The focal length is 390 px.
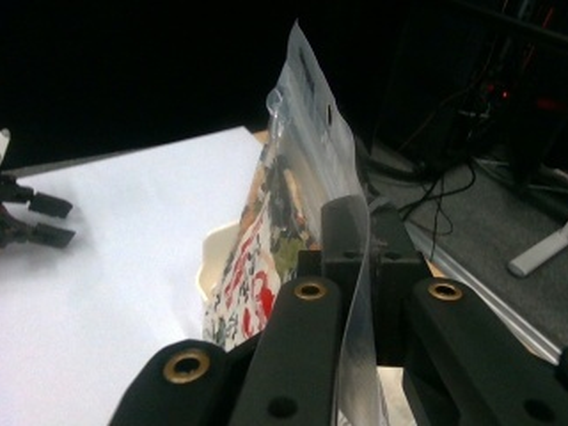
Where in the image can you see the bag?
[295, 203]

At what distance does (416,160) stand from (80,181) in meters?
1.48

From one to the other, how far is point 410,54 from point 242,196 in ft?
4.08

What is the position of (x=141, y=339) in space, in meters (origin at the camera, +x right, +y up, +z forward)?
(-0.139, -0.125, 0.391)

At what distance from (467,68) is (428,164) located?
1.529 feet

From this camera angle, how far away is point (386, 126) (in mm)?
1750

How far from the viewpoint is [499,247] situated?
1423mm

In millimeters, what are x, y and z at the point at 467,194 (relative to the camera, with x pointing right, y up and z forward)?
(831, 84, 1675)

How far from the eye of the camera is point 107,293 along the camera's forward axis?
1.405ft

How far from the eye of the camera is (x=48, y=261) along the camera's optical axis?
45.5cm

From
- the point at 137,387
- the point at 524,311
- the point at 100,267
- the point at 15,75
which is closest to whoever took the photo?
the point at 137,387

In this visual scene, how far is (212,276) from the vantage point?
1.299ft

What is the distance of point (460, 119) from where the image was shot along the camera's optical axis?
5.399 feet

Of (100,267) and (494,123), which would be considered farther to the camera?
(494,123)

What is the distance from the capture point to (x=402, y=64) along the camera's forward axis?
154.4cm

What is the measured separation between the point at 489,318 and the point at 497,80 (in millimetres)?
2073

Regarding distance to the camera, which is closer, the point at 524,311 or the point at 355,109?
the point at 524,311

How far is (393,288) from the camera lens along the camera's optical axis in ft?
0.26
